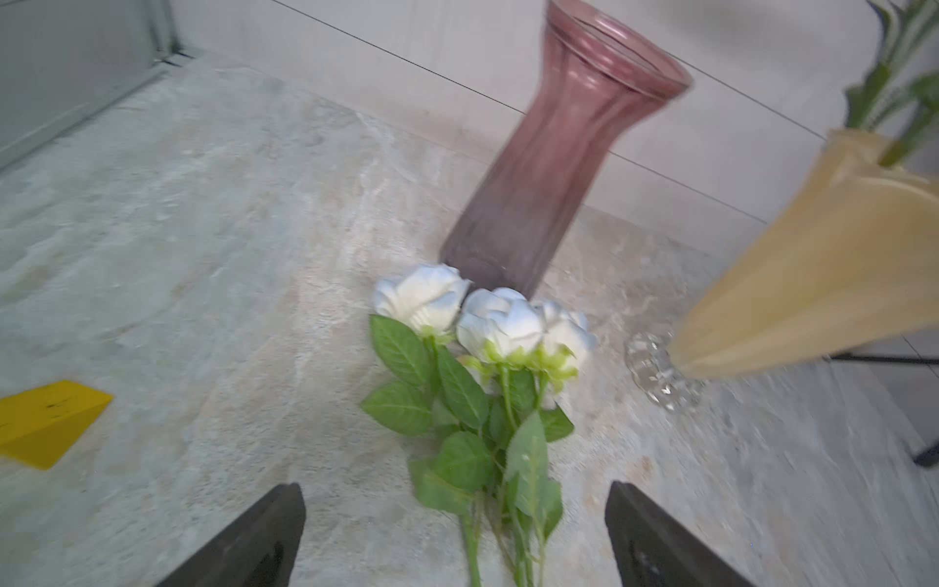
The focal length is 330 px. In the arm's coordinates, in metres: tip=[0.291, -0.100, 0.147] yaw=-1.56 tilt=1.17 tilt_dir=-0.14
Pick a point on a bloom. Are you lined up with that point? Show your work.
Bloom: pixel (418, 298)
Spot straight below the gripper: (379, 541)
Error right in the image ≈ 0.001 m
Error up in the image ≈ 0.136 m
Image right, in the arm's axes = (cos(yaw), sin(yaw)) = (cos(-1.56), sin(-1.56)) = (0.011, -1.000)
Image up, in the arm's axes = (-sin(yaw), cos(yaw)) = (1.000, 0.011)
Move = error right × image right + error up × image up = 0.001 × (0.011, -1.000) + 0.136 × (1.000, 0.011) = (0.136, 0.000) m
Target = tip + move = (0.291, -0.100) + (0.136, 0.000) = (0.427, -0.100) m
Length of the move = √(0.136² + 0.000²) = 0.136 m
Lined up (within 0.02 m)? 0.136 ≥ 0.02, so no
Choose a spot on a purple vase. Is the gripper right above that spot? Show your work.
Purple vase: pixel (611, 78)
Spot straight below the gripper: (379, 541)
Error right in the image ≈ 0.071 m
Error up in the image ≈ 0.190 m
Image right, in the arm's axes = (cos(yaw), sin(yaw)) = (cos(-1.56), sin(-1.56)) = (0.011, -1.000)
Image up, in the arm's axes = (-sin(yaw), cos(yaw)) = (1.000, 0.011)
Move = error right × image right + error up × image up = 0.071 × (0.011, -1.000) + 0.190 × (1.000, 0.011) = (0.191, -0.069) m
Target = tip + move = (0.291, -0.100) + (0.191, -0.069) = (0.482, -0.169) m
Length of the move = √(0.191² + (-0.069)²) = 0.203 m
Lined up (within 0.02 m)? 0.203 ≥ 0.02, so no
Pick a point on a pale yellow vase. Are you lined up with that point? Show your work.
Pale yellow vase: pixel (833, 284)
Spot straight below the gripper: (379, 541)
Error right in the image ≈ 0.242 m
Error up in the image ≈ 0.119 m
Image right, in the arm's axes = (cos(yaw), sin(yaw)) = (cos(-1.56), sin(-1.56)) = (0.011, -1.000)
Image up, in the arm's axes = (-sin(yaw), cos(yaw)) = (1.000, 0.011)
Move = error right × image right + error up × image up = 0.242 × (0.011, -1.000) + 0.119 × (1.000, 0.011) = (0.122, -0.241) m
Target = tip + move = (0.291, -0.100) + (0.122, -0.241) = (0.413, -0.341) m
Length of the move = √(0.122² + (-0.241)²) = 0.270 m
Lined up (within 0.02 m)? 0.270 ≥ 0.02, so no
